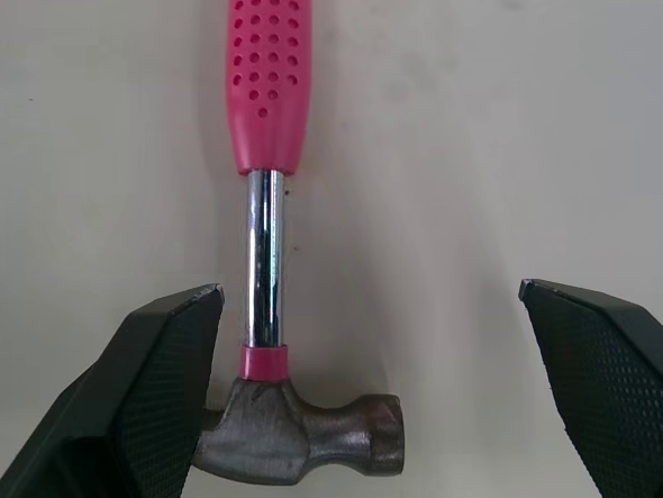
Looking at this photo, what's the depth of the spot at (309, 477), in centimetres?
11.0
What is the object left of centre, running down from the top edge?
It is a claw hammer with a pink grip and a shiny metal shaft.
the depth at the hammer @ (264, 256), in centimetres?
10.6
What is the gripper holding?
It doesn't appear to be holding anything; its jaws are open.
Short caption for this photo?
Pink-handled hammer below an open gripper
